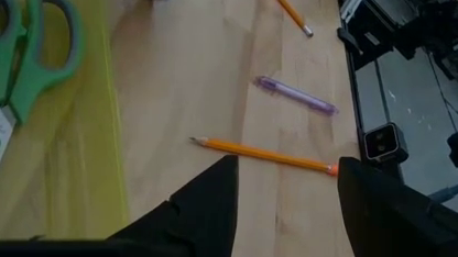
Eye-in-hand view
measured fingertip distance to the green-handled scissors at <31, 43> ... 204 mm
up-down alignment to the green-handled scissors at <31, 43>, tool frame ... 21 mm up
